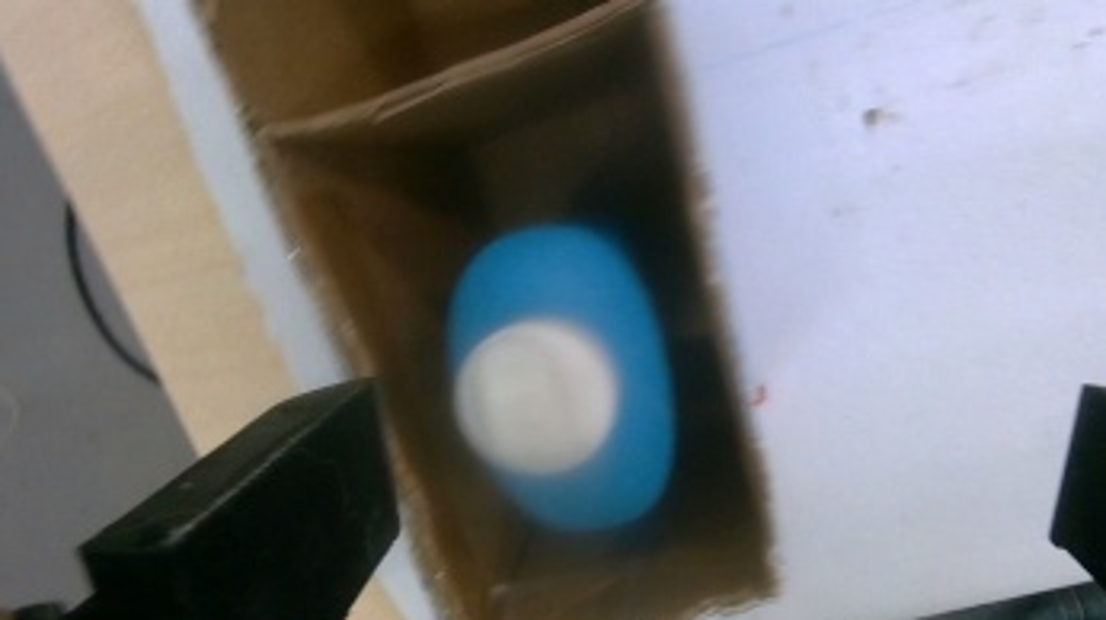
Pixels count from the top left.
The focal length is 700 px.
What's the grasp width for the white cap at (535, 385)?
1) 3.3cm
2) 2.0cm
1) 3.3cm
